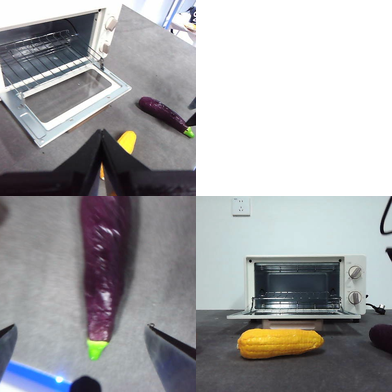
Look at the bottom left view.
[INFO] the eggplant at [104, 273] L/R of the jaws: right
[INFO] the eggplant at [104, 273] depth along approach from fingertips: 0.03m
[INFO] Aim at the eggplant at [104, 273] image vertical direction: up
